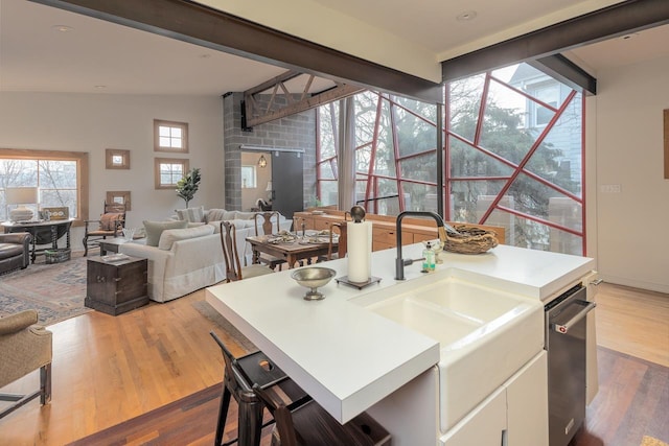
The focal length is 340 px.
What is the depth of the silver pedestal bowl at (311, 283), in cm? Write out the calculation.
Edges: (291, 274), (336, 274)
True size ≈ 17.6 cm
Size in the image = 336 - 291 = 45 px
Distance from the camera = focal length × true size / size in the image = 340 × 17.6 / 45 = 133.0 cm
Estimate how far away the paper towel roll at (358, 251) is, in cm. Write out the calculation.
Edges: (359, 222), (359, 283)
True size ≈ 26.0 cm
Size in the image = 283 - 222 = 61 px
Distance from the camera = focal length × true size / size in the image = 340 × 26.0 / 61 = 144.9 cm
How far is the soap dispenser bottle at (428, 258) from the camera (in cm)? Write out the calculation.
Edges: (428, 241), (428, 272)
True size ≈ 15.6 cm
Size in the image = 272 - 241 = 31 px
Distance from the camera = focal length × true size / size in the image = 340 × 15.6 / 31 = 171.1 cm
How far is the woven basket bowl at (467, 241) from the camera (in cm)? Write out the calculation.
Edges: (444, 237), (498, 242)
True size ≈ 33.3 cm
Size in the image = √((498 - 444)² + (242 - 237)²) = 54 px
Distance from the camera = focal length × true size / size in the image = 340 × 33.3 / 54 = 209.7 cm
